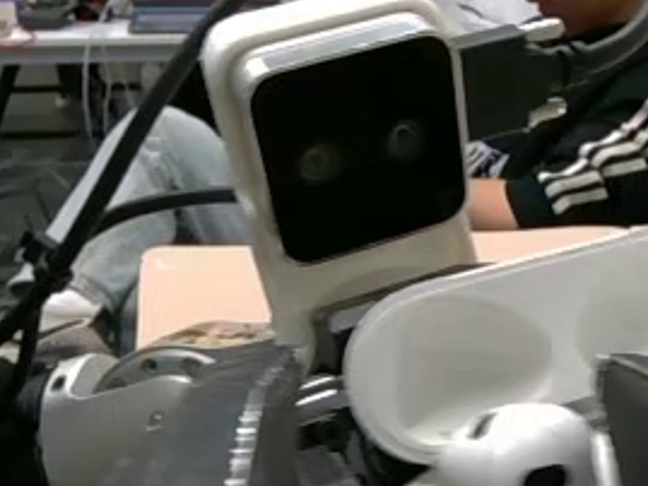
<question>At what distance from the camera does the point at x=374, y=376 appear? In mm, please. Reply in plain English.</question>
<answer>Roughly 119 mm.</answer>
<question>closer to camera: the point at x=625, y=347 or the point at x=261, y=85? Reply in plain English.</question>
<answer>The point at x=625, y=347.</answer>
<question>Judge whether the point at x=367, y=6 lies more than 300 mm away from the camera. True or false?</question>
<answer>False</answer>
